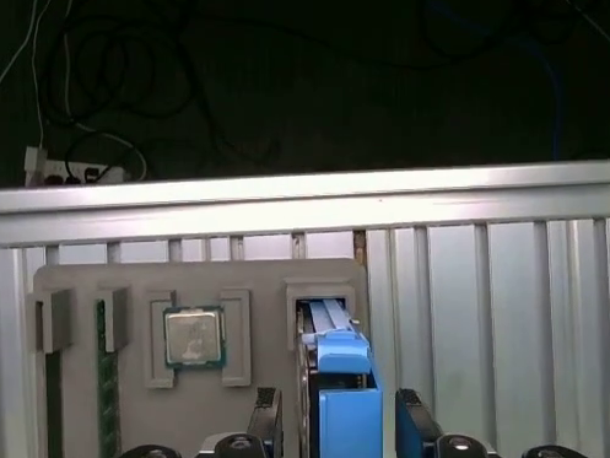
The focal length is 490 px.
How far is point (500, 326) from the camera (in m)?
0.318
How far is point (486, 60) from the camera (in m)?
1.162
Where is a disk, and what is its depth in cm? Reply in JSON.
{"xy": [338, 392], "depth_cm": 15.8}
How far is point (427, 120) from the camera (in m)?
1.161
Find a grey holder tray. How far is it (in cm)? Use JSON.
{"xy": [258, 290], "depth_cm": 30.6}
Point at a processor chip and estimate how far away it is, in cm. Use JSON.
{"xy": [193, 337], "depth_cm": 29.3}
